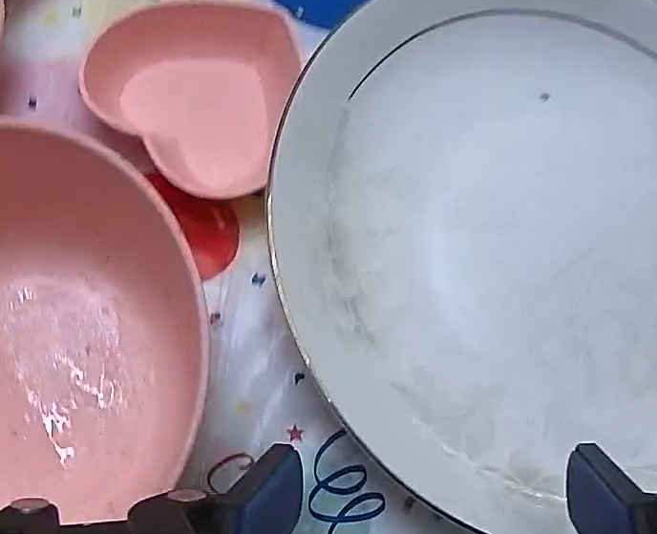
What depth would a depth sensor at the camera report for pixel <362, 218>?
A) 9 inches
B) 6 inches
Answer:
A
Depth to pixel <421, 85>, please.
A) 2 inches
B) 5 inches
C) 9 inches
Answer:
C
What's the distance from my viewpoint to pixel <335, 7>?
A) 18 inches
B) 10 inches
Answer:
B
